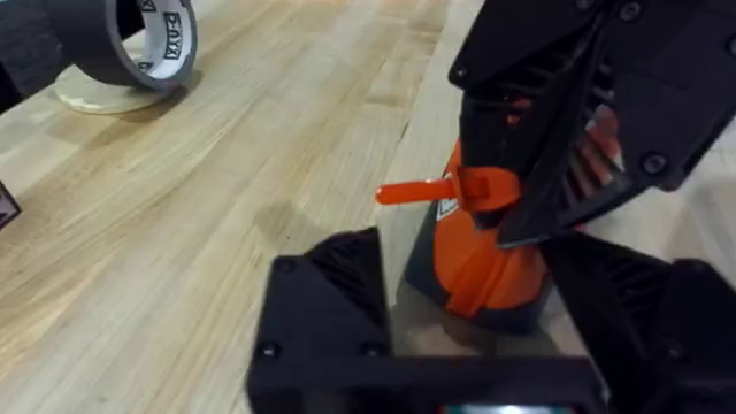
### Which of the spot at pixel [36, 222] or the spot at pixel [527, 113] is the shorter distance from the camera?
spot at pixel [527, 113]

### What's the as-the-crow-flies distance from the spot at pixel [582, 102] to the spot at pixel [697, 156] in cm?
3.6

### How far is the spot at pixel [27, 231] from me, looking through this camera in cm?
25.9

